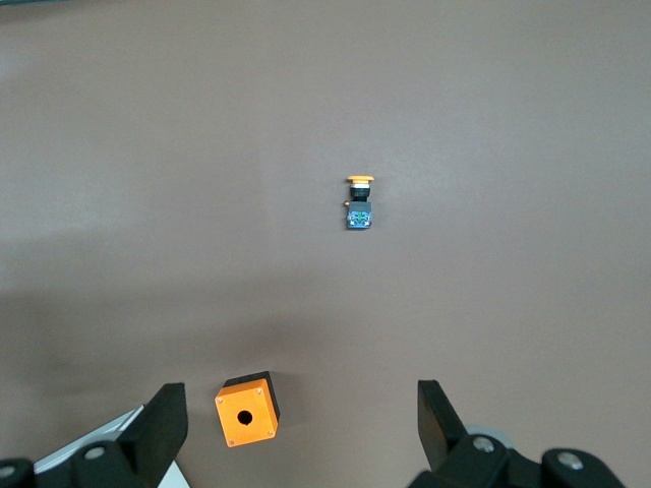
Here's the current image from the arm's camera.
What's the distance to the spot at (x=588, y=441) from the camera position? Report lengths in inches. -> Close to 24.7 inches.
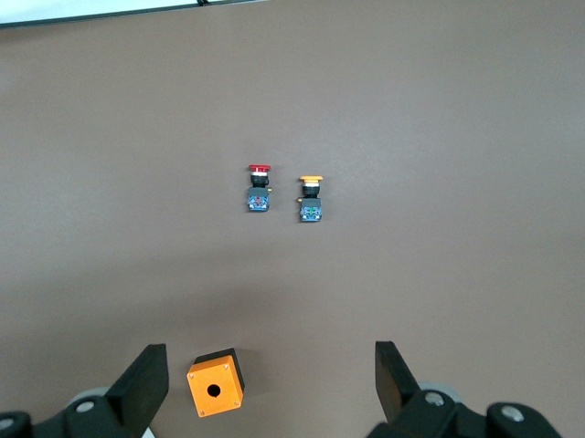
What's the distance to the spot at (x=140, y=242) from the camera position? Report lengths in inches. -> Close to 24.5 inches.
